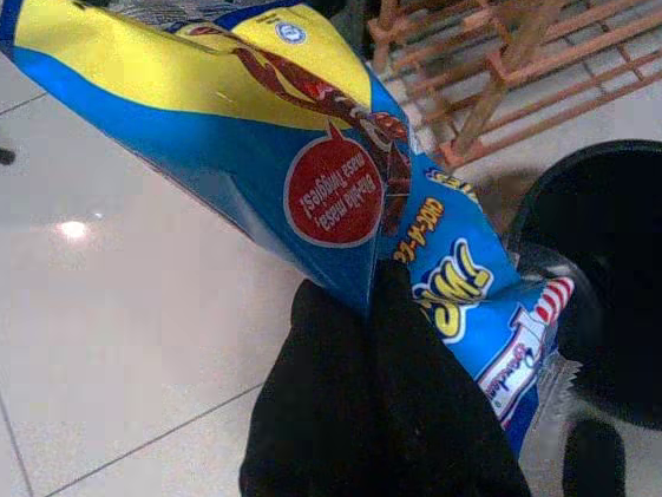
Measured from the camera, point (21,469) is 61.8 cm away.
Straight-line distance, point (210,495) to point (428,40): 72.8 cm.
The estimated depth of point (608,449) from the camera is 60.8 cm.
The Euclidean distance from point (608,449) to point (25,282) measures 81.7 cm.
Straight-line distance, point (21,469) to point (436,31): 86.0 cm.
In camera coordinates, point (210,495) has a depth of 61.6 cm.
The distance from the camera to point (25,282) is 68.0 cm.
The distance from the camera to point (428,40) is 75.8 cm.
